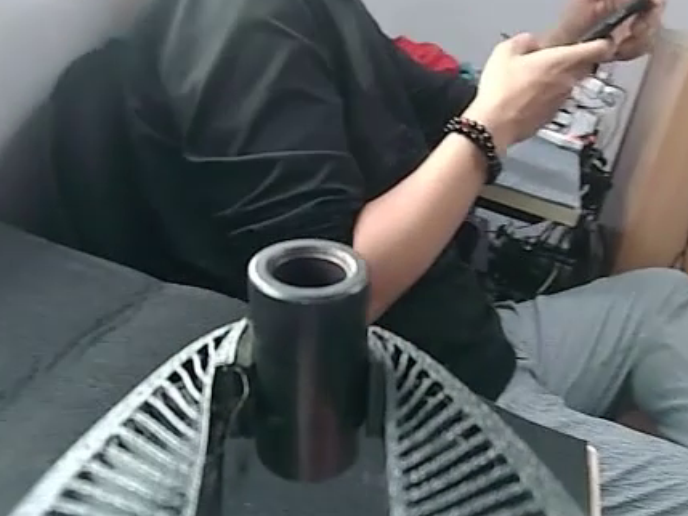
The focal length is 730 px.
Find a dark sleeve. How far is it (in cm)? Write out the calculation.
Location: (310, 385)
Edge pixels: (308, 239), (308, 481)
Apparent span = 481 - 239 = 242 px
Real span: about 4.2 cm
Depth = focal length * real span / apparent span = 730 * 4.2 / 242 = 12.7 cm
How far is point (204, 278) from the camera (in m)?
0.648
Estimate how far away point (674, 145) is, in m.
1.204
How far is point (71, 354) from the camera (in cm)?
41.1
